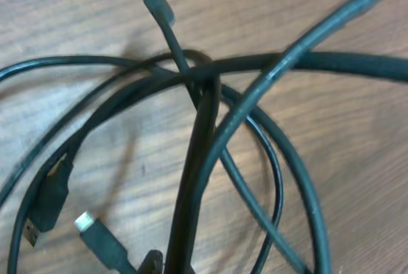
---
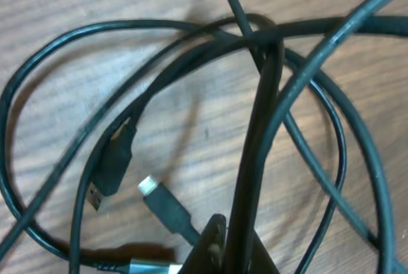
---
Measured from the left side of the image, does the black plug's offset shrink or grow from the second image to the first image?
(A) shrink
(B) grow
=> (A)
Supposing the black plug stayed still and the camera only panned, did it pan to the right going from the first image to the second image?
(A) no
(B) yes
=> (A)
